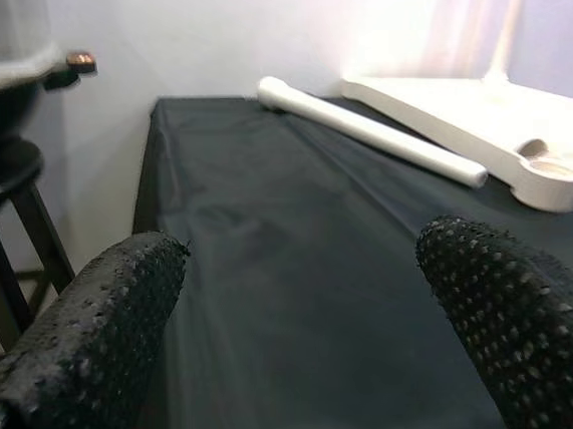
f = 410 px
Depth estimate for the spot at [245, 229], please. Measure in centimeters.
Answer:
around 30.9 cm
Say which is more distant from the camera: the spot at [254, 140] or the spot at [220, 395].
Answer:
the spot at [254, 140]
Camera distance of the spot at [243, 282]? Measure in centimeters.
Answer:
around 25.2 cm
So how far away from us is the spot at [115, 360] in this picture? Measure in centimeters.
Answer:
around 6.5 cm
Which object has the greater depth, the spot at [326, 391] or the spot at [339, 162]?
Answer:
the spot at [339, 162]
